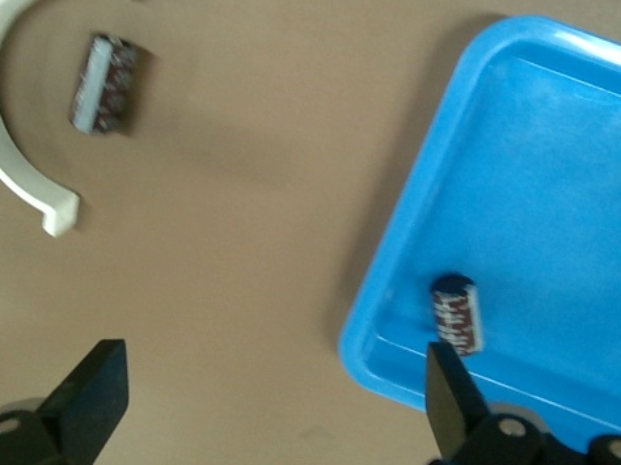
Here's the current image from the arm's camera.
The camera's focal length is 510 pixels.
If this photo were printed as a transparency, would the bright blue tray at [566, 186] appear on the left or right when viewed face-down?
a) right
b) left
b
Suppose I mirror this picture across its horizontal axis. Would the bright blue tray at [566, 186] then appear on the right or left?
a) left
b) right
b
